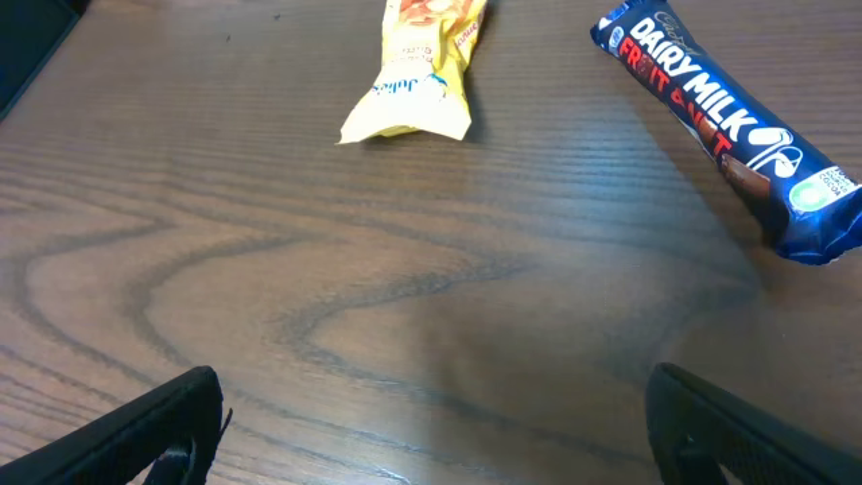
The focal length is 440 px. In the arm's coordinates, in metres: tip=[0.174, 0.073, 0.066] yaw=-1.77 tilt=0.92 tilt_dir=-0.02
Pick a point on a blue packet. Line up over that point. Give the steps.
Blue packet: pixel (798, 190)
Spot straight below the gripper: (476, 426)
Gap right in the image ~ 0.117 m
Gap up in the image ~ 0.069 m
Image right, in the arm's axes = (cos(yaw), sin(yaw)) = (cos(-1.77), sin(-1.77)) = (-0.198, -0.980)
Image up, in the arm's axes = (-sin(yaw), cos(yaw)) = (0.980, -0.198)
Move = gap right * image right + gap up * image up = 0.117 * (-0.198, -0.980) + 0.069 * (0.980, -0.198) = (0.044, -0.128) m
Goal = tip + move = (0.174, 0.073) + (0.044, -0.128) = (0.218, -0.055) m
Distance to move = sqrt(0.044**2 + (-0.128)**2) = 0.135 m
Lined up before moving (within 0.02 m)? 0.135 >= 0.02, so no
